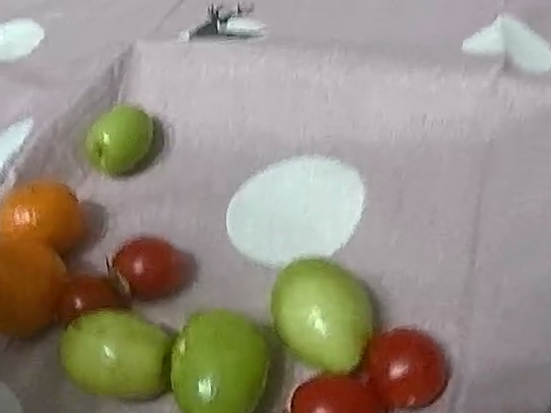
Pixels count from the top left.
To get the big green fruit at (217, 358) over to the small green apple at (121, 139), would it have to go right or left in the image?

Left

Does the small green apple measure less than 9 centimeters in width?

Yes

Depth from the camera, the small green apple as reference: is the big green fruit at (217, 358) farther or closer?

Closer

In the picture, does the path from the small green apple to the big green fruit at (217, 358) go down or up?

Down

